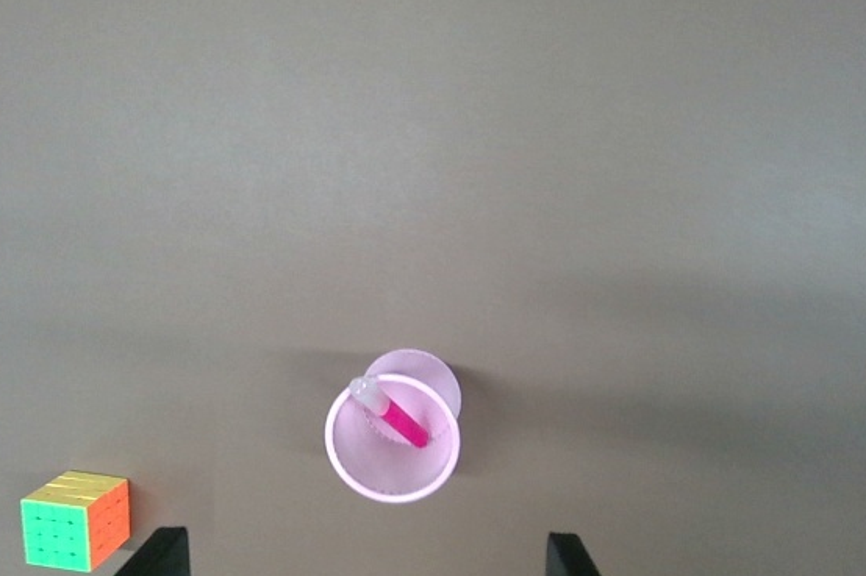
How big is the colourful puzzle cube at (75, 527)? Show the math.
Physical size: about 8.6 cm
Endpoints: (75, 472), (75, 570)
Apparent size = 570 - 472 = 98 px
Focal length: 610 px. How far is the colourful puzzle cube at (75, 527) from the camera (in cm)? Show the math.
Distance from the camera = focal length * physical size / apparent size = 610 * 8.6 / 98 = 53.5 cm
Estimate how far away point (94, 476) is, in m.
0.547
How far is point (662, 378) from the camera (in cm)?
46.6
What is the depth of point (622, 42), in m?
0.424
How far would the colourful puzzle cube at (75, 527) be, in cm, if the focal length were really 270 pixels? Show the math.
Distance from the camera = focal length * physical size / apparent size = 270 * 8.6 / 98 = 23.7 cm
